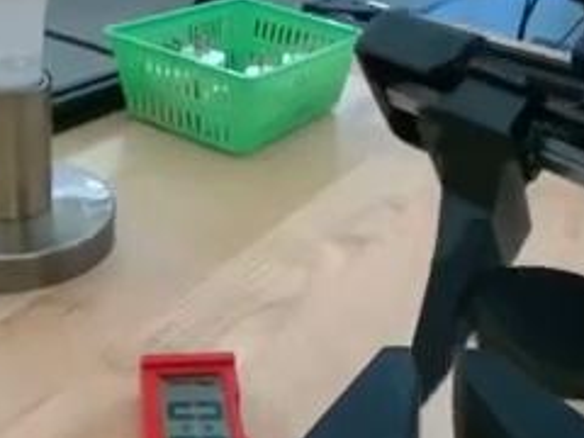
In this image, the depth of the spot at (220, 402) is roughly 0.28 meters.
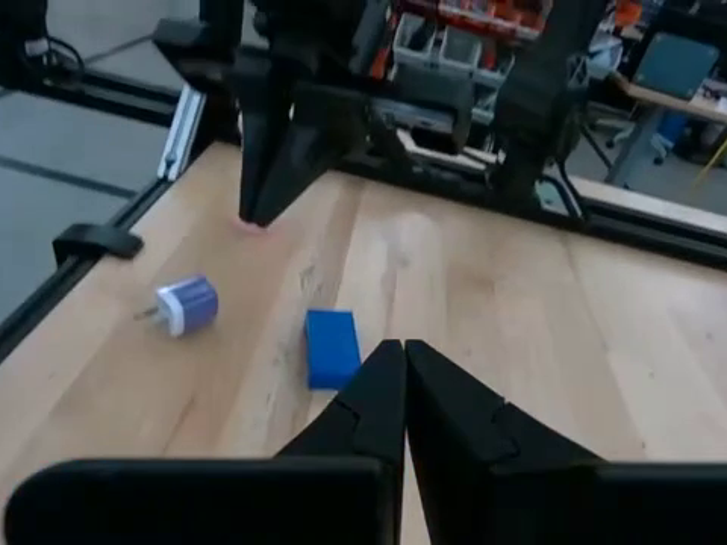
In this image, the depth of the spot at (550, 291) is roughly 0.48 meters.
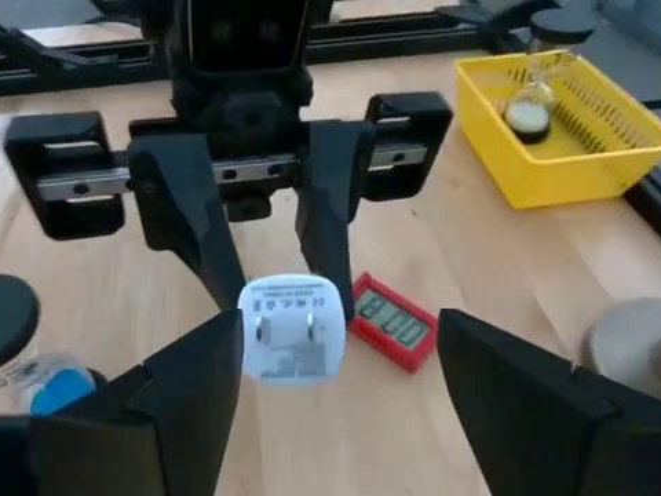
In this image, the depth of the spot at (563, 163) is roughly 0.31 meters.
